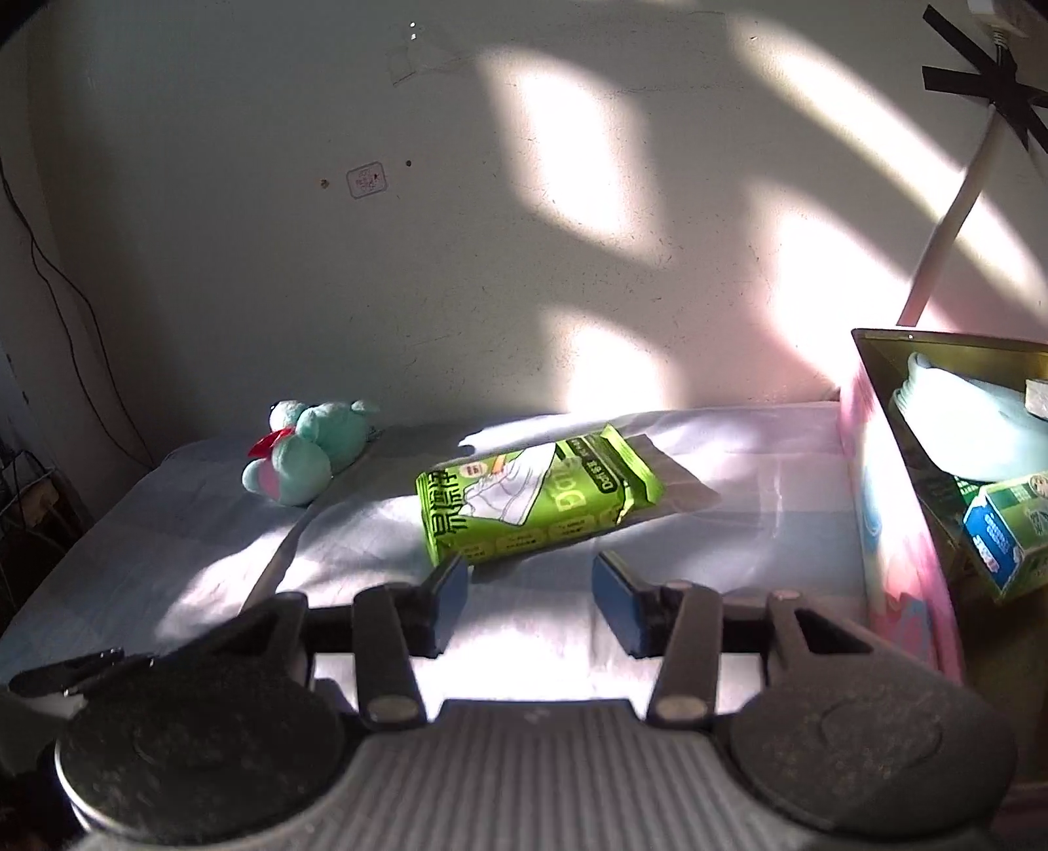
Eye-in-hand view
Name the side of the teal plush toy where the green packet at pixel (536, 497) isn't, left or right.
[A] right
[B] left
B
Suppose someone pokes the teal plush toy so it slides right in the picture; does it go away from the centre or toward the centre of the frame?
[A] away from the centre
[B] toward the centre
B
